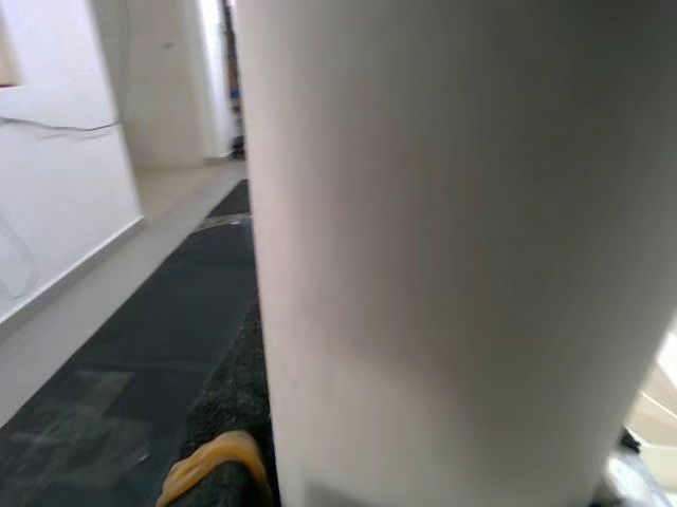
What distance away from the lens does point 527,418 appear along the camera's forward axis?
0.055m

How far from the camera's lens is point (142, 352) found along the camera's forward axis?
0.408 metres

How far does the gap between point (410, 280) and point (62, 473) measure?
0.352m

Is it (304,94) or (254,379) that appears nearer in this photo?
(304,94)

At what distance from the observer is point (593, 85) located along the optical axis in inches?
1.52

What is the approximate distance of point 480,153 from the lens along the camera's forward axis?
4.2 cm

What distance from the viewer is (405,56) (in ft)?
0.133

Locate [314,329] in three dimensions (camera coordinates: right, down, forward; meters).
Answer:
(-0.004, 0.010, 0.055)

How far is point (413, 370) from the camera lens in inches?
2.10

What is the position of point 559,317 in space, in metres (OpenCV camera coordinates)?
(0.025, 0.007, 0.049)

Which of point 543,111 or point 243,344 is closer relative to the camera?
point 543,111

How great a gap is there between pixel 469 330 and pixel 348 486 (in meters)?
0.032

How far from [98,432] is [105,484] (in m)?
0.049

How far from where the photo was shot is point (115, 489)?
28.5cm

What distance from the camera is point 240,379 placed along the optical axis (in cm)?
7.0

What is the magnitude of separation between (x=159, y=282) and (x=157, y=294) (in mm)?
28

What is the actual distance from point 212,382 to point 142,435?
305 millimetres

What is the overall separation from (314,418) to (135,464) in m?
0.307

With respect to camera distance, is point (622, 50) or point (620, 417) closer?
point (622, 50)

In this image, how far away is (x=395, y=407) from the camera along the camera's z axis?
0.056 m

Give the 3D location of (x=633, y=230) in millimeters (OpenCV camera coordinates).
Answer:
(31, -2, 45)
